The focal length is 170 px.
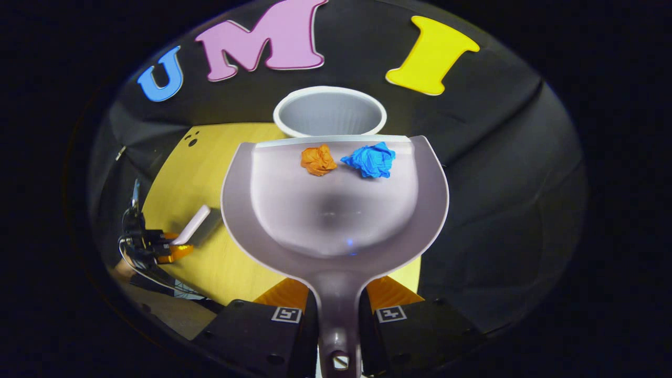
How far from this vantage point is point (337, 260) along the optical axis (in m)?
0.140

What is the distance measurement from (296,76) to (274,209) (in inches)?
16.62

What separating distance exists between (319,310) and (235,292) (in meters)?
0.420

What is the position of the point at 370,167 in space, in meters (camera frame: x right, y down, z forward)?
(0.032, -0.028, 0.157)

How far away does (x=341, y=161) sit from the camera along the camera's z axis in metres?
0.175

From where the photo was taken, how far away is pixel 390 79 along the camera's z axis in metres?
0.311

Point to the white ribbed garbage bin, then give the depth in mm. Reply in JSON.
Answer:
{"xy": [329, 113], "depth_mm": 419}

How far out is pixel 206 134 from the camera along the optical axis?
595 millimetres

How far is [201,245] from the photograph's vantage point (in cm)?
36.4

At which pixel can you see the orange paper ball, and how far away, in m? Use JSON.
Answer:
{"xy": [318, 159], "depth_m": 0.169}

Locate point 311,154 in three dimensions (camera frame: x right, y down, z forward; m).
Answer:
(-0.027, -0.046, 0.170)

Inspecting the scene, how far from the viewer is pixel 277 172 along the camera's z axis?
17.8cm

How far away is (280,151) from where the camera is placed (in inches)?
7.10

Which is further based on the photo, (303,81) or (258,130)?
(258,130)

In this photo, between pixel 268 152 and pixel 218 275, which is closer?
pixel 268 152

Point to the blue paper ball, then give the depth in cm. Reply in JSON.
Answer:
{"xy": [371, 158], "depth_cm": 15.6}

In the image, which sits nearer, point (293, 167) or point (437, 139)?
point (293, 167)

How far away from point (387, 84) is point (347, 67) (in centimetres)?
11.5

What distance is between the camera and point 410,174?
0.542 ft

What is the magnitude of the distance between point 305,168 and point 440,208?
0.459 ft

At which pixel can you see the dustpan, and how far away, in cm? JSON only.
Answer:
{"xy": [336, 210], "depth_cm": 16.6}
